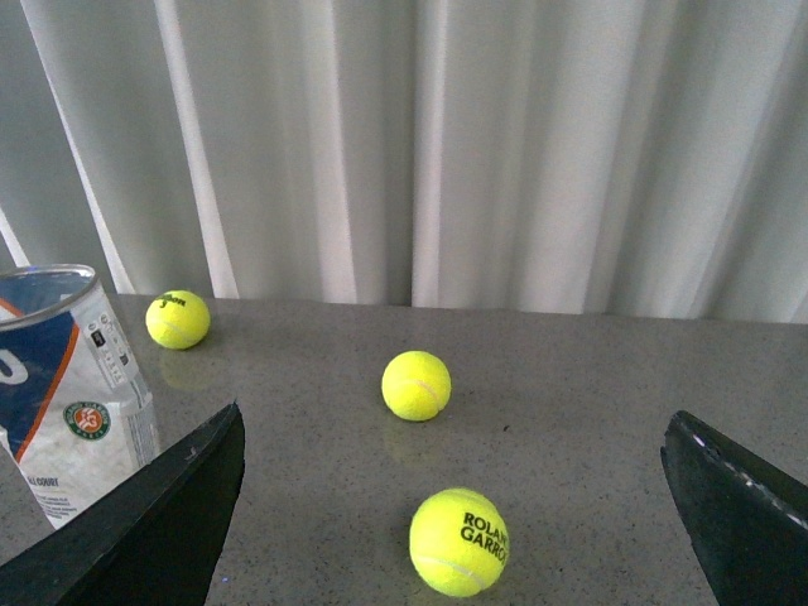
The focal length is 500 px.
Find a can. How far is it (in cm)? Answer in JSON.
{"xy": [77, 409], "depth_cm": 25.7}
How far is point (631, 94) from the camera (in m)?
0.557
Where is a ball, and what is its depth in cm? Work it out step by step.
Position in the image: (458, 533)
Edge pixels: (414, 564), (503, 520)
Apparent size = √((503 − 414)² + (564 − 520)²) = 99 px
Physical size ≈ 6.5 cm
Distance from the camera = focal length × physical size / apparent size = 500 × 6.5 / 99 = 32.8 cm
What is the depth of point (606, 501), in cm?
41.9
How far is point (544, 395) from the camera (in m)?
0.543
